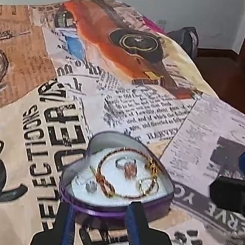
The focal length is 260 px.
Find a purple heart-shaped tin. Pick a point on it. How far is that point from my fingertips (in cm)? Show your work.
Where the fingertips would meet: pixel (101, 212), depth ≈ 13.1 cm
Purple heart-shaped tin: pixel (153, 206), depth ≈ 21.4 cm
Ahead = object depth - fingertip depth = 21.4 - 13.1 = 8.3 cm
Right of the fingertips ≈ 4.4 cm
Down from the fingertips ≈ 1.7 cm
Straight-line distance = sqrt(ahead^2 + right^2 + down^2) = sqrt(8.3^2 + 4.4^2 + 1.7^2) = 9.5 cm
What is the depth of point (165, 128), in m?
0.33
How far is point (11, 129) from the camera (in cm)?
31.1
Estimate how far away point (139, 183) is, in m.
0.23
